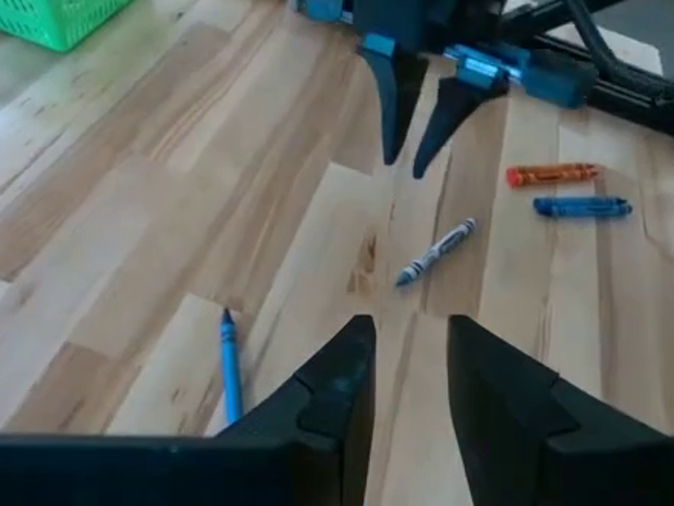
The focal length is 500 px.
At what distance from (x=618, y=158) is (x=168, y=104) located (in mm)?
401

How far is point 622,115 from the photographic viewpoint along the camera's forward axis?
0.490 meters

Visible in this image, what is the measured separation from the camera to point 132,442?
0.037 m

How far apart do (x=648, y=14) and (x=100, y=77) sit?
9.383 feet

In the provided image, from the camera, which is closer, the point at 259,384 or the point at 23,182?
the point at 259,384

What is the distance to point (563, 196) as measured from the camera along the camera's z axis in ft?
1.334

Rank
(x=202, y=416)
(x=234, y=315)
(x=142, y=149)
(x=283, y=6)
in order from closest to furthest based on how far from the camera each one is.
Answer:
(x=202, y=416) < (x=234, y=315) < (x=142, y=149) < (x=283, y=6)

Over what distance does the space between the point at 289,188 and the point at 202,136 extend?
3.07 inches

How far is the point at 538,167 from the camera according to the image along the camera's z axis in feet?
1.361

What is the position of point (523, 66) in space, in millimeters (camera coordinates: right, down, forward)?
(99, -98, 255)

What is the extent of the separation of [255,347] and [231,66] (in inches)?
10.14

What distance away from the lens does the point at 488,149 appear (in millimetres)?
425

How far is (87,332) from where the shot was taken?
27.6 centimetres

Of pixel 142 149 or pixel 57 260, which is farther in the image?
pixel 142 149

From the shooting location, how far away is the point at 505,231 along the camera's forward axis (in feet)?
1.219

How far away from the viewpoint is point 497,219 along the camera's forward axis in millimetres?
378

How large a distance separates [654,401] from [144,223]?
1.148ft

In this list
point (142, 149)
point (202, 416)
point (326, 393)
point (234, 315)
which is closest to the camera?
point (326, 393)

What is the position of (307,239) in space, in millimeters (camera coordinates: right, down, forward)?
(-19, -9, 337)

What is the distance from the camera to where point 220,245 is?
32.3cm

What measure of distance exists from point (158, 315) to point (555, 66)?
25.4 centimetres

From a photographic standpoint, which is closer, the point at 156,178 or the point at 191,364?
the point at 191,364

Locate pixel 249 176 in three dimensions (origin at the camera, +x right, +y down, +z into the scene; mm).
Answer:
(-62, -55, 359)
